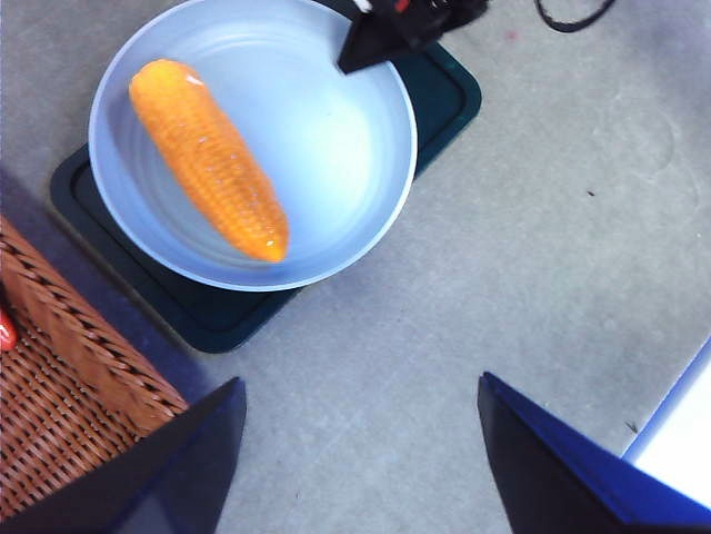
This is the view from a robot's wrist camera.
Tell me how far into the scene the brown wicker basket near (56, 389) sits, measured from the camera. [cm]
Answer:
29.9 centimeters.
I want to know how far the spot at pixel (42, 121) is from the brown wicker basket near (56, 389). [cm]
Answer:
18.0 centimeters.
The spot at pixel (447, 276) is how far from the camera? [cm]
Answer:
35.0 centimeters.
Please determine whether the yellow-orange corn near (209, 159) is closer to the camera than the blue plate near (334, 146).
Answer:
Yes.
